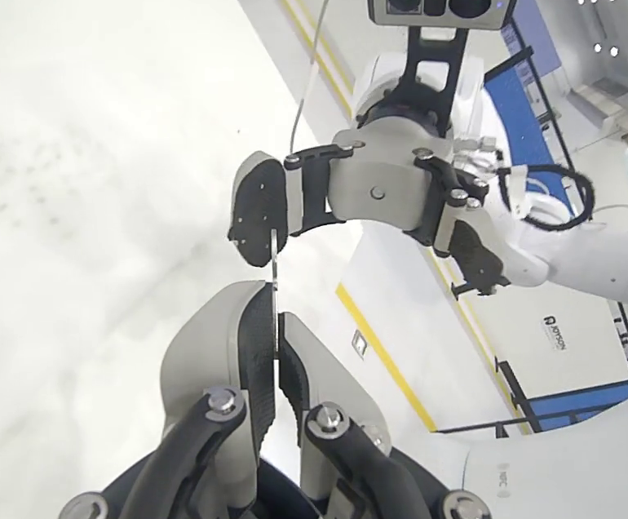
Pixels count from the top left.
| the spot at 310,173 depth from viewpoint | 0.234 meters |
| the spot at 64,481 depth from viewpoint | 0.225 meters |
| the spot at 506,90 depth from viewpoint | 2.882 meters |
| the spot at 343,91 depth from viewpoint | 3.169 meters |
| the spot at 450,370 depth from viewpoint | 3.151 meters |
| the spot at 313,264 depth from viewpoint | 0.610 meters |
